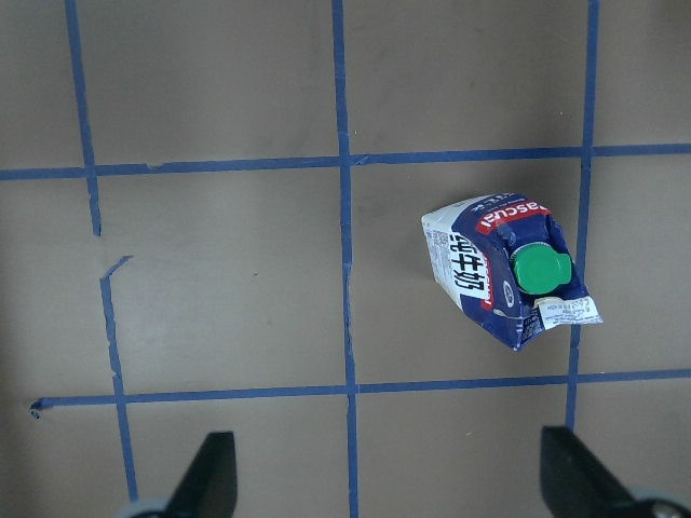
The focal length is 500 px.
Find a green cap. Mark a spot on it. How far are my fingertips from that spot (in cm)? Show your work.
Where the fingertips would meet: at (384, 439), depth ~ 16.0 cm
Green cap: at (541, 269), depth ~ 31.4 cm
Ahead = object depth - fingertip depth = 31.4 - 16.0 = 15.4 cm
Right of the fingertips ~ 10.9 cm
Down from the fingertips ~ -5.1 cm
Straight-line distance = sqrt(ahead**2 + right**2 + down**2) = sqrt(15.4**2 + 10.9**2 + (-5.1)**2) = 19.5 cm
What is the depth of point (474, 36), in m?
0.464
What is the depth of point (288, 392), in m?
0.531
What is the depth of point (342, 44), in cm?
46.3
